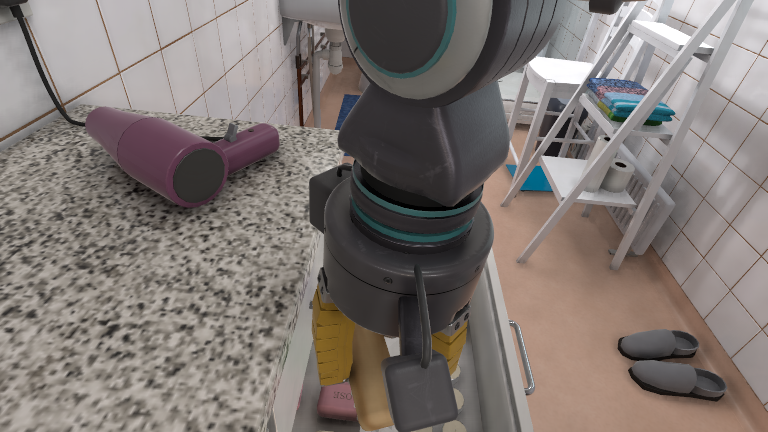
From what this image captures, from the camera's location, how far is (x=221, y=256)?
1.350 ft

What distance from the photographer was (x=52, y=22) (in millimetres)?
589

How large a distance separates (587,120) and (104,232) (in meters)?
2.55

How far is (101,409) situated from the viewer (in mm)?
284

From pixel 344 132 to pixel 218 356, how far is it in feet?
0.80

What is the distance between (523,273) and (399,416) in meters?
1.60

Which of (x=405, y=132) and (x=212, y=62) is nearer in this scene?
(x=405, y=132)

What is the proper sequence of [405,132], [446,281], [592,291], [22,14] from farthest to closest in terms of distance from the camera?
[592,291] > [22,14] > [446,281] > [405,132]

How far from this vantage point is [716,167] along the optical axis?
1.42 metres

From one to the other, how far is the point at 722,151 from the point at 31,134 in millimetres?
1877

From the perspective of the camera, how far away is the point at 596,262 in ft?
5.64

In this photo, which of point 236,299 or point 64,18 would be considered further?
point 64,18

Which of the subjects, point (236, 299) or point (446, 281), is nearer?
point (446, 281)

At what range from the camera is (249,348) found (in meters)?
0.33

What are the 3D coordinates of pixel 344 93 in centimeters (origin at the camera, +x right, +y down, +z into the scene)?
(-29.4, -91.1, 298.0)

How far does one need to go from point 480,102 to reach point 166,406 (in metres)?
0.30

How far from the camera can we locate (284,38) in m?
1.75

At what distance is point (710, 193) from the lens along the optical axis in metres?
1.43

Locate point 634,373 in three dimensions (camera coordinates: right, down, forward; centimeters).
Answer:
(80.0, 50.3, 128.0)

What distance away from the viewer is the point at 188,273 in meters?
0.39

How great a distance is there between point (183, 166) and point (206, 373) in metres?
0.22

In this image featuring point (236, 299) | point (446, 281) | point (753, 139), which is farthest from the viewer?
point (753, 139)

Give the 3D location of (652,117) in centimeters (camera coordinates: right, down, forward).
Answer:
(89.8, -32.9, 134.1)
